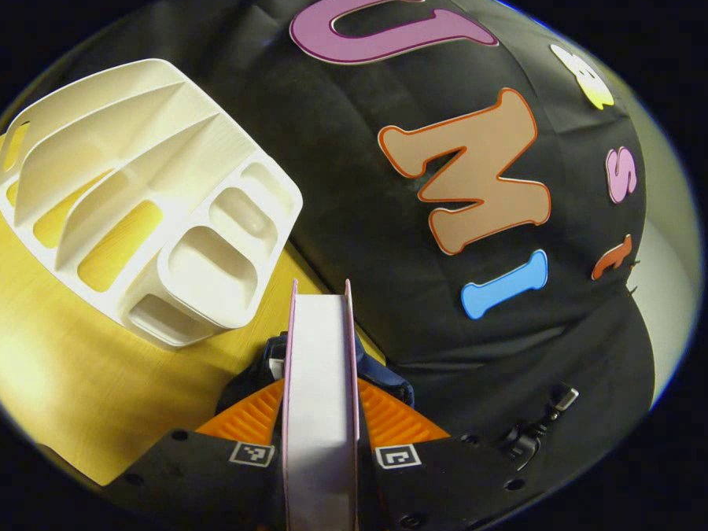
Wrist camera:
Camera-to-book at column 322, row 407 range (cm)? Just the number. 9.5
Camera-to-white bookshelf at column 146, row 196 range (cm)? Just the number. 26.0
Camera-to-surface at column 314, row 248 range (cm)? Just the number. 54.9
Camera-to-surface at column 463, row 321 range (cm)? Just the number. 67.2
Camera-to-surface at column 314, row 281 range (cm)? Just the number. 63.1
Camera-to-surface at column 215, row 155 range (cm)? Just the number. 26.2
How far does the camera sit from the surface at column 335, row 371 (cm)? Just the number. 11.0
